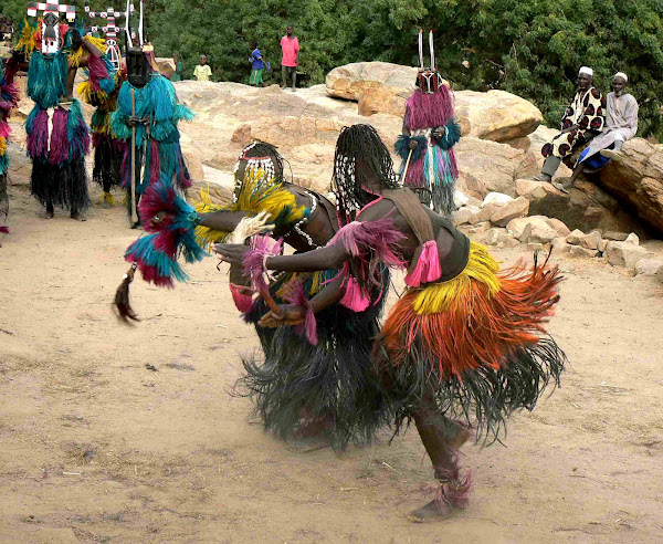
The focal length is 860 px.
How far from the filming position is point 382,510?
353cm

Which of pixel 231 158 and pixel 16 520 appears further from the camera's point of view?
pixel 231 158

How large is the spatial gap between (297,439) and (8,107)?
4.78 meters

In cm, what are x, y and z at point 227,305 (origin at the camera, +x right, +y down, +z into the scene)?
(-77, 25, 637)

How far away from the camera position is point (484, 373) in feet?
11.4

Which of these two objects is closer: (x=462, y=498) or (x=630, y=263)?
(x=462, y=498)

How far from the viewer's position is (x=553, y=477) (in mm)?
3893

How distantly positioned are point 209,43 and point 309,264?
22225 mm

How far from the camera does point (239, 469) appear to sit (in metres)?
3.83

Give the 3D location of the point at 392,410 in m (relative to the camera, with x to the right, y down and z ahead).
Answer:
(0.25, 0.58, 3.58)

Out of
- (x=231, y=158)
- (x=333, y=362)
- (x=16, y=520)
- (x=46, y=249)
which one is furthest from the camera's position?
(x=231, y=158)

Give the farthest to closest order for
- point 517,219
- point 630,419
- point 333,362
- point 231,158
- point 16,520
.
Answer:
point 231,158 > point 517,219 > point 630,419 > point 333,362 > point 16,520

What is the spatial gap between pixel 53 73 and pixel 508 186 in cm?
609

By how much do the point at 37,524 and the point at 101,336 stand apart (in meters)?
2.36

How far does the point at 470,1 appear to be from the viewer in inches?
793

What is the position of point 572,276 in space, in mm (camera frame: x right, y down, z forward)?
(2158, 44, 7699)

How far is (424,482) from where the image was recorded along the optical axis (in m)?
3.78

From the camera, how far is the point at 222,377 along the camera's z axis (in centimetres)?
501

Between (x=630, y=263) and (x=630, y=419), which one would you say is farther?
(x=630, y=263)

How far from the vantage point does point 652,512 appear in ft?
11.7

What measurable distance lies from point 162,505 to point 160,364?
174 centimetres

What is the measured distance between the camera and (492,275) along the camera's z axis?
3480 millimetres

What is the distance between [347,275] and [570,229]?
7452 mm
